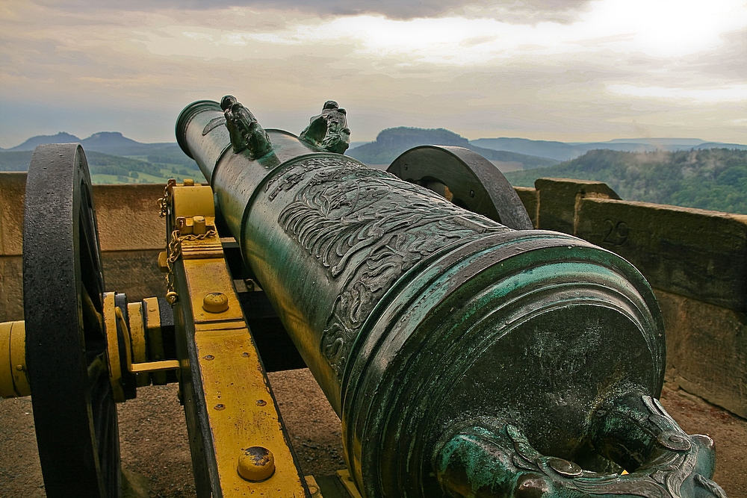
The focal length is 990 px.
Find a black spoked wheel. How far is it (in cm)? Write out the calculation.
Location: (463, 181)
Opposite edges: (402, 153), (530, 220)
Apparent size = √((530 − 402)² + (220 − 153)²) = 144 px
True size ≈ 61.3 cm
Depth = focal length × true size ÷ apparent size = 990 × 61.3 ÷ 144 = 421.4 cm
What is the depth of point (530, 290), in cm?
255.2
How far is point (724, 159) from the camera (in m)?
5.863
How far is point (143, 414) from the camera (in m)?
4.636
